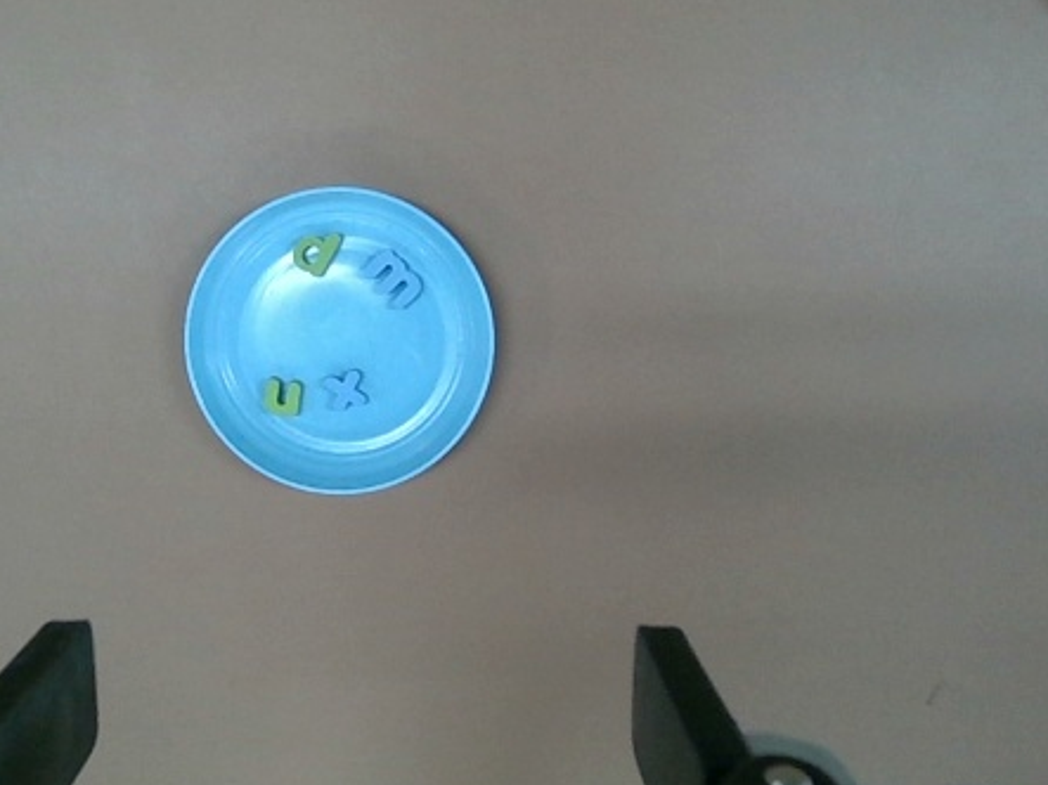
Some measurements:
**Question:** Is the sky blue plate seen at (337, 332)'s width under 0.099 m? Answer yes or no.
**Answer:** no

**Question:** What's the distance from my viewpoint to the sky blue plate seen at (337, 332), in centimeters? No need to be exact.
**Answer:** 61 cm

